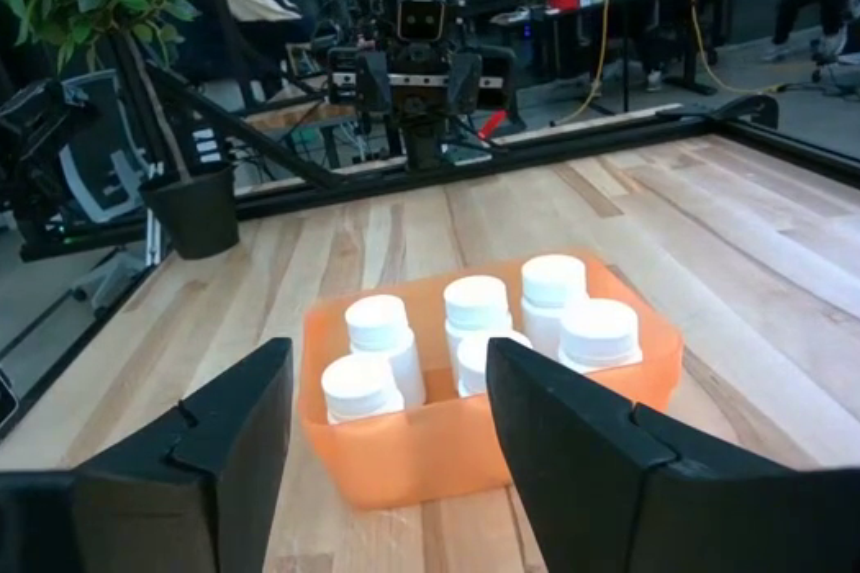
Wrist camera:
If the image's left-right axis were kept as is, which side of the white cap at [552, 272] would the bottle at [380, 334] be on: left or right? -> left
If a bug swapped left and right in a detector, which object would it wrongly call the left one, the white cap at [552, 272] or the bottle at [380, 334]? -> the white cap
